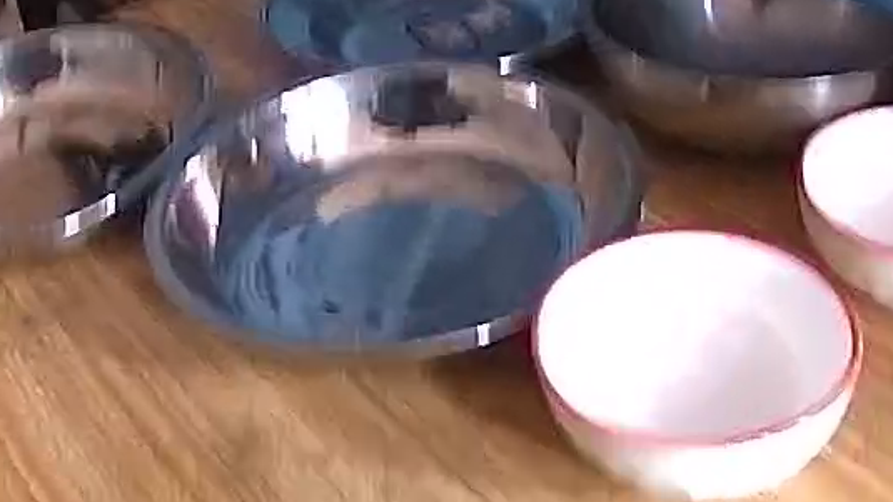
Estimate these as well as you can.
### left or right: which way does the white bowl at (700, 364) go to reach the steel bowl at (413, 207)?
left

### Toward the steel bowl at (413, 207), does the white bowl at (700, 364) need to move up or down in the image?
up

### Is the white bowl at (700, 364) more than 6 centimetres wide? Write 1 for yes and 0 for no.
1

